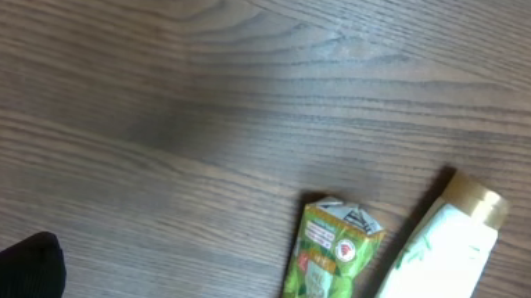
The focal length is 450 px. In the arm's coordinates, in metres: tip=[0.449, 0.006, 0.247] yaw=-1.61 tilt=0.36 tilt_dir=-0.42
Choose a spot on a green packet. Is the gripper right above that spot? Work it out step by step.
Green packet: at (338, 232)
Spot straight below the gripper: (246, 104)
Gap right in the picture ≈ 0.062 m
Gap up in the picture ≈ -0.084 m
Picture right, in the arm's axes = (cos(yaw), sin(yaw)) = (cos(-1.61), sin(-1.61)) = (-0.039, -0.999)
Picture up, in the arm's axes = (-sin(yaw), cos(yaw)) = (0.999, -0.039)
Move = gap right × picture right + gap up × picture up = 0.062 × (-0.039, -0.999) + (-0.084) × (0.999, -0.039) = (-0.086, -0.059) m
Goal = tip + move = (0.449, 0.006) + (-0.086, -0.059) = (0.363, -0.053) m
Length of the move = √((-0.086)² + (-0.059)²) = 0.104 m
Lined up (within 0.02 m)? 0.104 ≥ 0.02, so no
